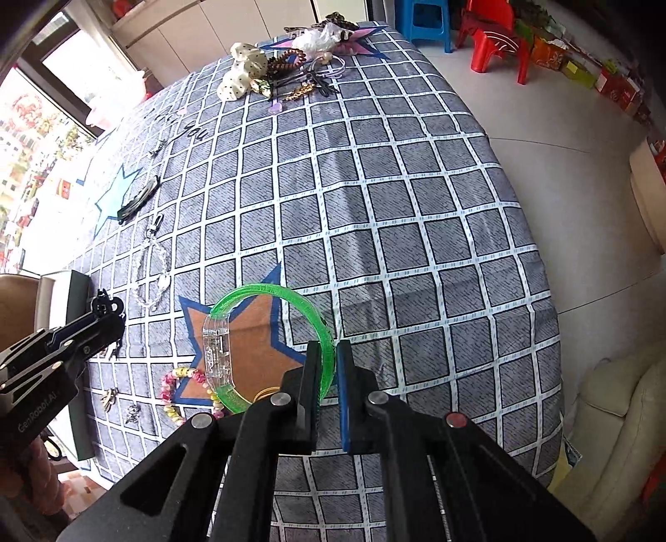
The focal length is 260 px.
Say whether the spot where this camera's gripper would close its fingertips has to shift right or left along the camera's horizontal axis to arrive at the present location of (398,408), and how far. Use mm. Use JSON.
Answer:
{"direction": "right", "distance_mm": 21}

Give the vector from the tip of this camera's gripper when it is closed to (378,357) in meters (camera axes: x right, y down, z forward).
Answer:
(0.037, 0.016, 0.050)

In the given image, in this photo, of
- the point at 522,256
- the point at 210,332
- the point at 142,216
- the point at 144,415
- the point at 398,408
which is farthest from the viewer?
the point at 142,216

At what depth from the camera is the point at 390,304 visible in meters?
0.18

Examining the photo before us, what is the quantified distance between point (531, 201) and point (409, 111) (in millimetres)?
867

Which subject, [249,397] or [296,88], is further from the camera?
[296,88]

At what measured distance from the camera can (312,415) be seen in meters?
0.07

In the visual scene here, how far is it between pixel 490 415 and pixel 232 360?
21.6cm

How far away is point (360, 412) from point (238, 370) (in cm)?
14.9

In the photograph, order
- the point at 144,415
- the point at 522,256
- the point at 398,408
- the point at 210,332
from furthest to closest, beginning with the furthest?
the point at 144,415, the point at 522,256, the point at 210,332, the point at 398,408

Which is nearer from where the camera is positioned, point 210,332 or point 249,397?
point 210,332

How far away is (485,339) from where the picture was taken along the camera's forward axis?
0.543ft

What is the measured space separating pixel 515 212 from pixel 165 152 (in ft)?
1.41

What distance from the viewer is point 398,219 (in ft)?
0.65

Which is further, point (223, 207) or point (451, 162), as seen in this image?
point (223, 207)

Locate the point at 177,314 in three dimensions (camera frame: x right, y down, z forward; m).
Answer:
(-0.143, 0.028, 0.215)

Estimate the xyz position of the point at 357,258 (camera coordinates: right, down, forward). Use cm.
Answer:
(2.4, -2.0, 19.6)

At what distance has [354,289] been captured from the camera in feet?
0.63

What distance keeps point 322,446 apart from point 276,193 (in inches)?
8.63

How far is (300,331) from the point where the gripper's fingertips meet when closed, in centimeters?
6.7

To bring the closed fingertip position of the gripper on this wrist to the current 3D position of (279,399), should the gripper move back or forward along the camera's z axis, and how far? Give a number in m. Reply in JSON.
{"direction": "back", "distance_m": 0.055}

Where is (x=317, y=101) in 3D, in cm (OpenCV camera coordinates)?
(-1.0, -21.3, 24.4)

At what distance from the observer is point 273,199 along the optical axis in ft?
0.73

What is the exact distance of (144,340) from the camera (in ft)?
0.71

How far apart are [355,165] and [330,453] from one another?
24.5 centimetres

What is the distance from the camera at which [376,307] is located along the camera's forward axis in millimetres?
185

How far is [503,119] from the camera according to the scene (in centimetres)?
80.2
